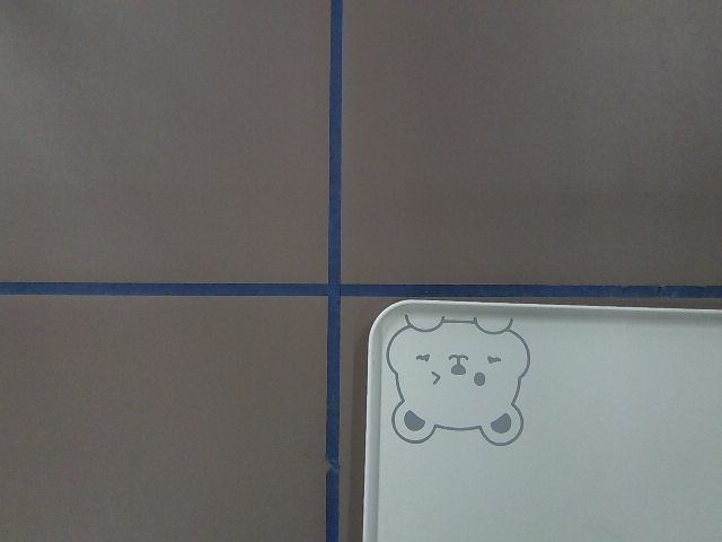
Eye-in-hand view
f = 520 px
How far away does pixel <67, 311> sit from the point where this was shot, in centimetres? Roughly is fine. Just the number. 42
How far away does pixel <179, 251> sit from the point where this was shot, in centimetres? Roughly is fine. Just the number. 42
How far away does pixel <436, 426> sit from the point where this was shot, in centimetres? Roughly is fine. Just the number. 41
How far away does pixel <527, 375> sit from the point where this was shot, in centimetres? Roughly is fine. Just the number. 41
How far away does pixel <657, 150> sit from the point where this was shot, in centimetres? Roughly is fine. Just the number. 44
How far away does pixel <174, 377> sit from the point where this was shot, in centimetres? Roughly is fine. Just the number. 41
